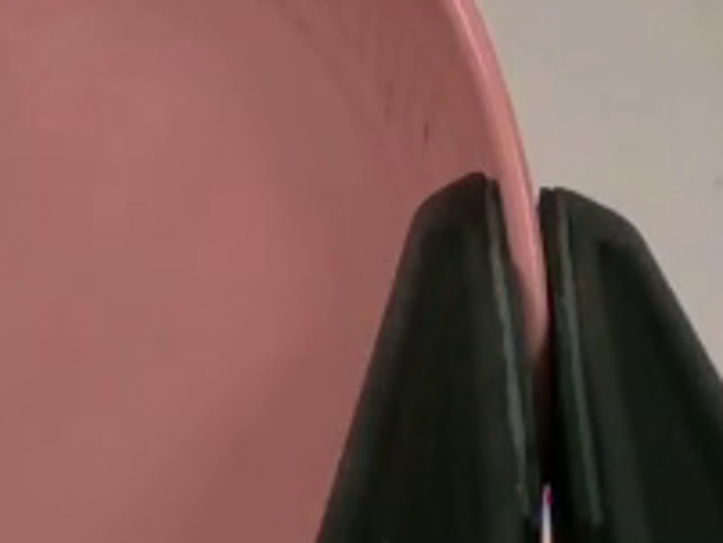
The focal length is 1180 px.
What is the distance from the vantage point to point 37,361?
0.20m

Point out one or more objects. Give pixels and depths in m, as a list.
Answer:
- plate [41, 364]: 0.199 m

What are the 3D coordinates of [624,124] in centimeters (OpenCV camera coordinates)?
(14.8, -8.3, 65.7)

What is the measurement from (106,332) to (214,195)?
0.102ft

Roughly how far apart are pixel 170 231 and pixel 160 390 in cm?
2.5

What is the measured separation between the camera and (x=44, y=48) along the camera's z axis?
19.8cm

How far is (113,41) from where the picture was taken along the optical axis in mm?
190

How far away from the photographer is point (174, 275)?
184 millimetres

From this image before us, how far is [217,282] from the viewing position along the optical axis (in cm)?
17.9

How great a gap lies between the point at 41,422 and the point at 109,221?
36 mm

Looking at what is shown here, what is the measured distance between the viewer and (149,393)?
0.19 meters

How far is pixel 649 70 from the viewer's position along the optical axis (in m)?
0.68

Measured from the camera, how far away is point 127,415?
18.8cm

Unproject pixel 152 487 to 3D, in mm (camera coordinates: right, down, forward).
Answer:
(-32, 33, 183)
